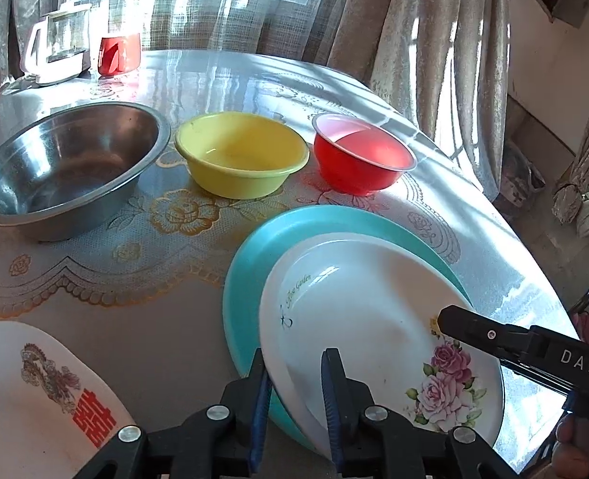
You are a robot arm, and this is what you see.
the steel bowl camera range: 21.0 centimetres
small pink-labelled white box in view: no
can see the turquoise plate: yes
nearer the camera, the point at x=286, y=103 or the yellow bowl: the yellow bowl
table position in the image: x=157, y=290
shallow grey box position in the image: shallow grey box not found
